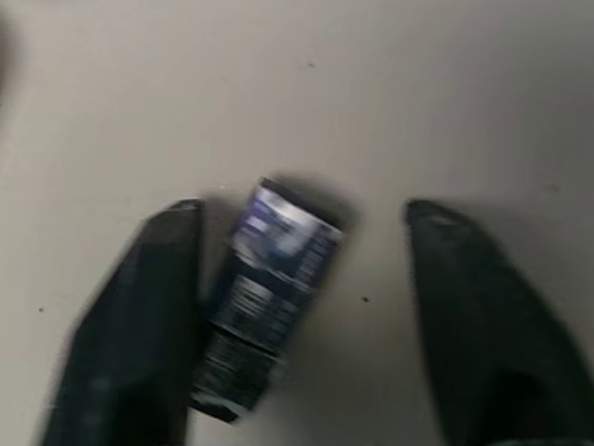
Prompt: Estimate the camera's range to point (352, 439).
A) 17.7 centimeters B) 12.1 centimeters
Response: B

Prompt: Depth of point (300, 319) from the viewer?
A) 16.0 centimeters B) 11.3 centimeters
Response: B

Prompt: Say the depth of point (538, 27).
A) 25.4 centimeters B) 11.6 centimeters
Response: B

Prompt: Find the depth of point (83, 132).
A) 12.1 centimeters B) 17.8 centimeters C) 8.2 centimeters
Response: A

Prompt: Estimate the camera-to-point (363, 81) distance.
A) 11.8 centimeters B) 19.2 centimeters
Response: A

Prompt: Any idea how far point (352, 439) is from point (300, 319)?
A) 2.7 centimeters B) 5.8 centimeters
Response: A

